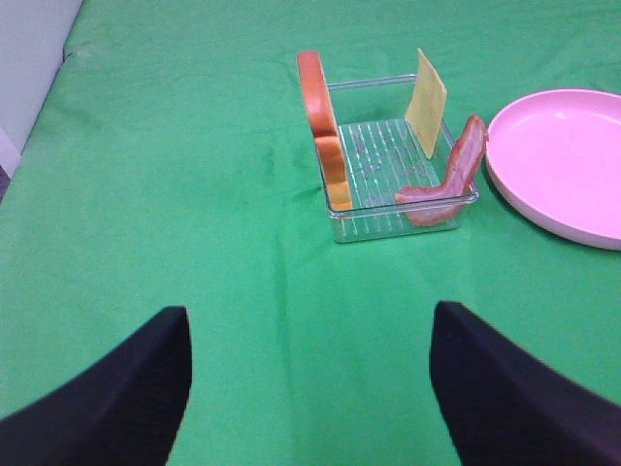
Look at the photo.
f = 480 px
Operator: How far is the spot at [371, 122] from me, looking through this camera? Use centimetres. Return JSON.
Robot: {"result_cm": 55.9}
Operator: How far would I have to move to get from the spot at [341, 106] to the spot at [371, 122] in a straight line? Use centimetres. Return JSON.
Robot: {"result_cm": 4.0}
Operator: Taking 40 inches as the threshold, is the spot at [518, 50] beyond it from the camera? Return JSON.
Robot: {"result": false}
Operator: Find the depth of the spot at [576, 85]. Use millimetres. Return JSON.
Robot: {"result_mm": 586}
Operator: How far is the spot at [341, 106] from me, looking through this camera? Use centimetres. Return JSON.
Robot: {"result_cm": 55.6}
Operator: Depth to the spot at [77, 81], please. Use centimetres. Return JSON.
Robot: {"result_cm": 64.1}
